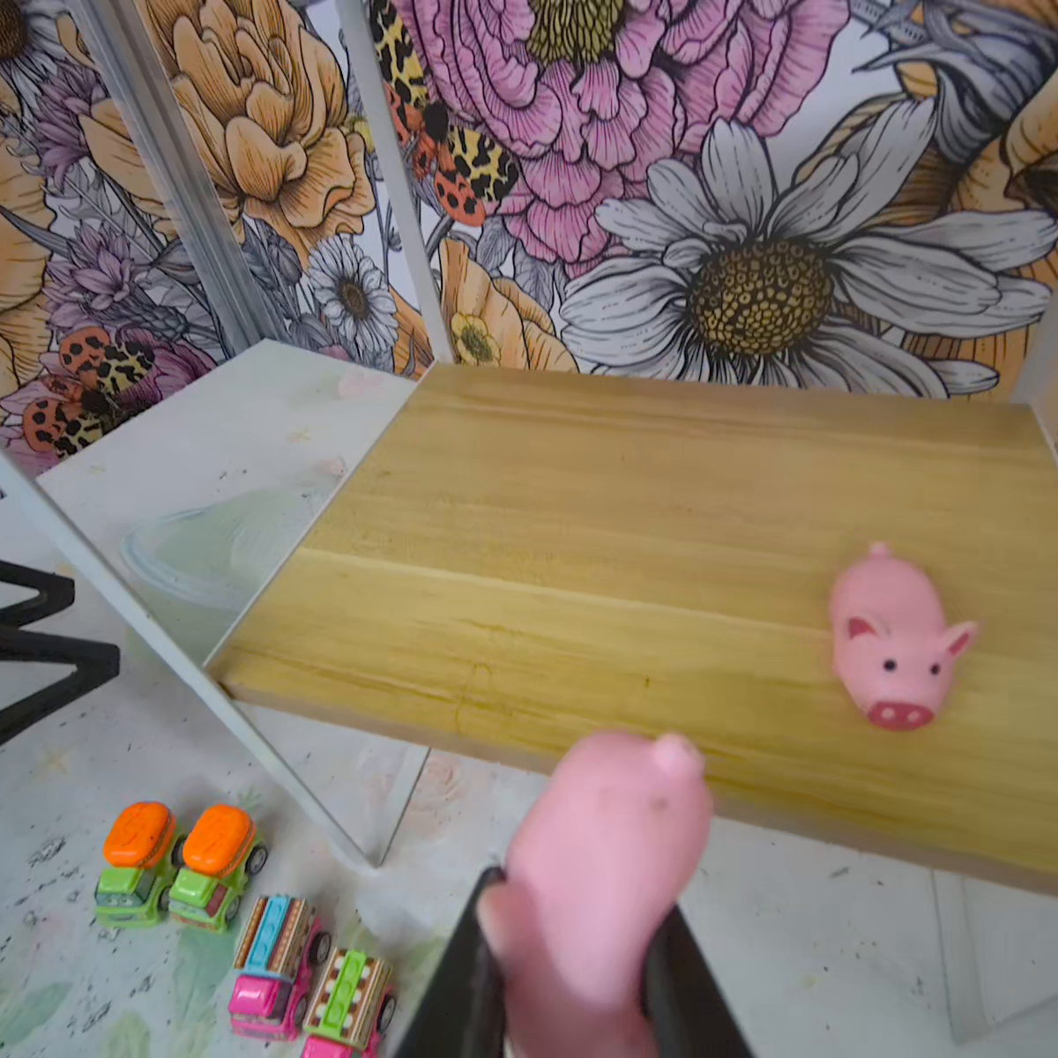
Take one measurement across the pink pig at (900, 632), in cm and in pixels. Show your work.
Actual size: about 3.4 cm
Edges: (846, 687), (938, 596)
Size in the image = sqrt((938 - 846)^2 + (687 - 596)^2) = 129 px
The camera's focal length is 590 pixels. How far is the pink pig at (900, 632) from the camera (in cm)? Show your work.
Distance = focal length * actual size / size in the image = 590 * 3.4 / 129 = 15.6 cm
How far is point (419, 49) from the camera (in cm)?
44.7
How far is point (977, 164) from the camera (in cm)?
32.2
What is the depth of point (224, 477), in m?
0.55
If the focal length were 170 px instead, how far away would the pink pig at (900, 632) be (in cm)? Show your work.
Distance = focal length * actual size / size in the image = 170 * 3.4 / 129 = 4.5 cm
